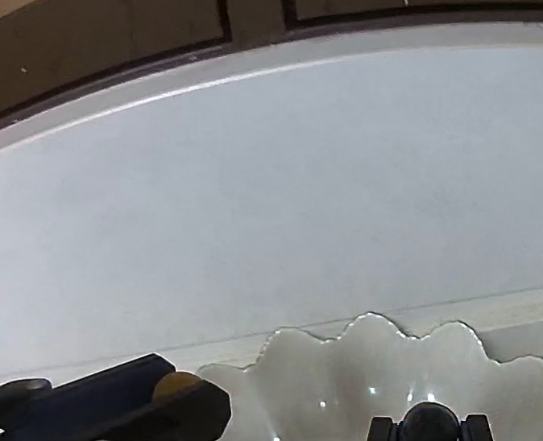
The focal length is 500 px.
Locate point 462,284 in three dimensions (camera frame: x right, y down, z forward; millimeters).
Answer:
(136, 45, 336)

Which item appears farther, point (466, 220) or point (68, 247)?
point (68, 247)

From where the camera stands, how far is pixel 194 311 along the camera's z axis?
0.36 m

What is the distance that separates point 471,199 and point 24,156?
12.06 inches

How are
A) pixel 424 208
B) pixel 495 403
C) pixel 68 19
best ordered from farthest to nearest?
pixel 68 19
pixel 424 208
pixel 495 403

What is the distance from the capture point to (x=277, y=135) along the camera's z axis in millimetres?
299

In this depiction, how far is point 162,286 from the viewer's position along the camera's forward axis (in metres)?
0.35

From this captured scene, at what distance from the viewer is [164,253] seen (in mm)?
341

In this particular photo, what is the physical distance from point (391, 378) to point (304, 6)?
10.37 inches

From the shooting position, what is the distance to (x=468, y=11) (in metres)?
0.31

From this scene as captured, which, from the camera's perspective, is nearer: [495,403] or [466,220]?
[495,403]

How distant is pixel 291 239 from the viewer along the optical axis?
32.9 centimetres

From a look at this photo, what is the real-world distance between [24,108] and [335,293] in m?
0.30

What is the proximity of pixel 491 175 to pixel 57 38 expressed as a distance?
0.34 metres

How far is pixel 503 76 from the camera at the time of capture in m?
0.27

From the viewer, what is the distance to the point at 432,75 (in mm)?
273

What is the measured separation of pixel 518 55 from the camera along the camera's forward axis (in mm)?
261

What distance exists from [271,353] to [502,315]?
174 mm

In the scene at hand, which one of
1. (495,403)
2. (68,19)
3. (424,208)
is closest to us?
(495,403)

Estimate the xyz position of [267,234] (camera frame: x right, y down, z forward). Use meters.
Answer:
(-0.002, 0.009, 0.329)

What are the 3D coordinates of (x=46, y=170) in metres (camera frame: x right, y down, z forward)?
(-0.158, -0.039, 0.319)

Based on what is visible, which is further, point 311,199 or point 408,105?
point 311,199

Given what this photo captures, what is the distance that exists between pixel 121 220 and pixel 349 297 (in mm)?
170
